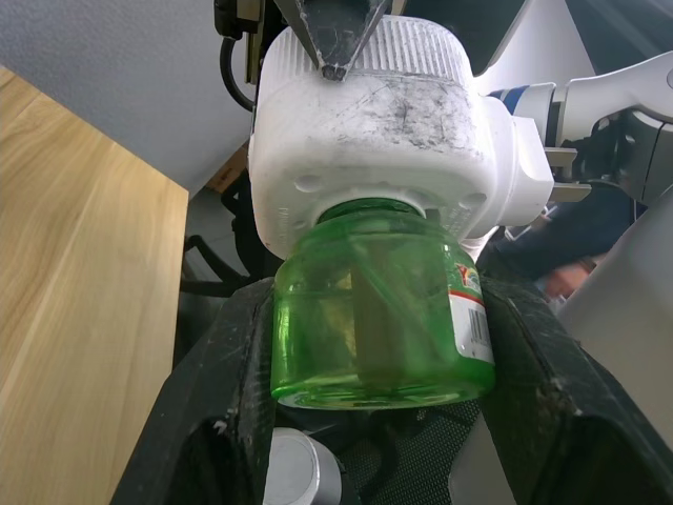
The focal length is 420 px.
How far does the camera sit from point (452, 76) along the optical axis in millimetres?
86

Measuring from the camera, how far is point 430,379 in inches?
2.61

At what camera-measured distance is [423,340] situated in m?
0.07

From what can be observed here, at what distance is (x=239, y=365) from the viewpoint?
64mm

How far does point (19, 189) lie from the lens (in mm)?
321

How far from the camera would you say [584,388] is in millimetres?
60

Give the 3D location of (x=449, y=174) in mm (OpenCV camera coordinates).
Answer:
(22, -14, 81)

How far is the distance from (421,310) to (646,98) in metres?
0.26

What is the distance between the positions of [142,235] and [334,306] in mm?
377

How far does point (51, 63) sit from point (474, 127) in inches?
29.04

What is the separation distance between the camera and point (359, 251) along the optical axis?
7.3 centimetres

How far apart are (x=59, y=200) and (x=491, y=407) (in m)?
0.38

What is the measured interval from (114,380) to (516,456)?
26.9cm

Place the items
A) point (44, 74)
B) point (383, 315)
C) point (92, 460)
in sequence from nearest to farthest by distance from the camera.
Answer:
point (383, 315)
point (92, 460)
point (44, 74)

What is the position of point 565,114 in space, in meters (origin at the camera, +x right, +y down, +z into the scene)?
(0.152, -0.087, 0.272)

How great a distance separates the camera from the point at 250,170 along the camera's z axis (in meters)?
0.09

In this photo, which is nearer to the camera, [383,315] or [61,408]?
[383,315]

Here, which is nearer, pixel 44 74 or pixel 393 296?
pixel 393 296

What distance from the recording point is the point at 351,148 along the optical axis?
0.254ft

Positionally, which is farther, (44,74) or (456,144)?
(44,74)

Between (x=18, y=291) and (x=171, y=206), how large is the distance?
0.23m

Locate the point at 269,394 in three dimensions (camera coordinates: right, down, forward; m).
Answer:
(-0.012, 0.027, 0.074)

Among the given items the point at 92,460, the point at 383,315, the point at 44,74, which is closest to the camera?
the point at 383,315
